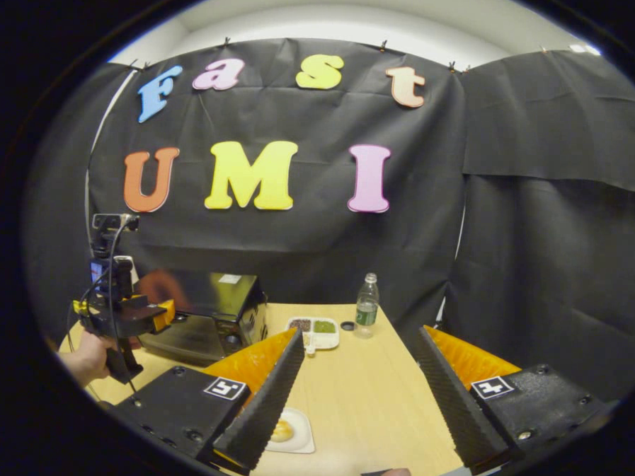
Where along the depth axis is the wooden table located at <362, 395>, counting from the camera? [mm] 372
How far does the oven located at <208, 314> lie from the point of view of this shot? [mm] 384
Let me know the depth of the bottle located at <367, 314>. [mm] 567
